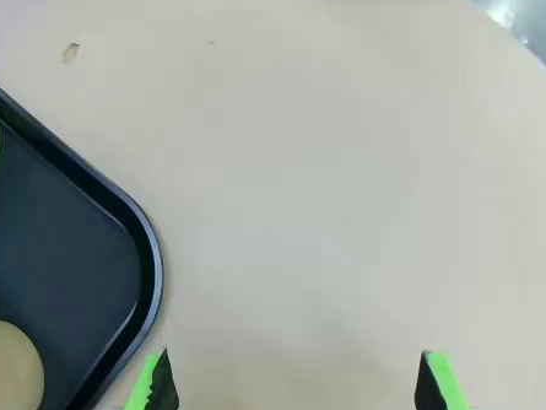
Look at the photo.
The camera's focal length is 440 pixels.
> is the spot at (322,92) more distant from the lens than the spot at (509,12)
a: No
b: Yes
a: No
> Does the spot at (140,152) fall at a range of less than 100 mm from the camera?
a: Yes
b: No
b: No
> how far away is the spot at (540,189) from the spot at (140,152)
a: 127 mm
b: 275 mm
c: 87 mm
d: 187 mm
b: 275 mm
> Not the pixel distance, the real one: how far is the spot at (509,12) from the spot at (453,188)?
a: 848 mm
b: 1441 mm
b: 1441 mm
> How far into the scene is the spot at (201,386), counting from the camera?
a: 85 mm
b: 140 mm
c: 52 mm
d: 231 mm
d: 231 mm
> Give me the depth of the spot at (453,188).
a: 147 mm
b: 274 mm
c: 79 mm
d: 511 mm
b: 274 mm
